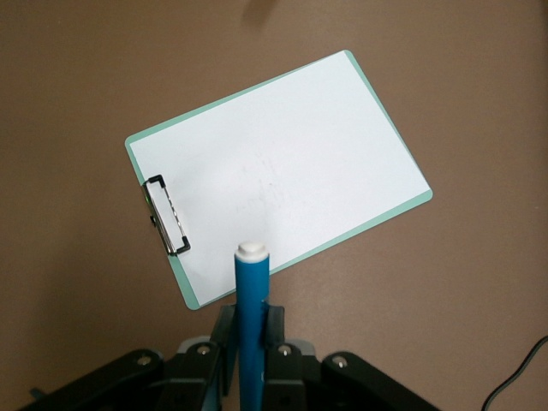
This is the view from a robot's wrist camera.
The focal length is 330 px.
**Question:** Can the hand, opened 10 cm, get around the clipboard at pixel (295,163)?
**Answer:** No.

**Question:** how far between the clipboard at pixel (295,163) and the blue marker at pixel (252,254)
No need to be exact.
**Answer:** 26 cm.

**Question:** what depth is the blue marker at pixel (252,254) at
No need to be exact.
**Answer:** 15 cm.

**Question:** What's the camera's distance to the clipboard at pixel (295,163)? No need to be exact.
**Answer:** 40 cm.

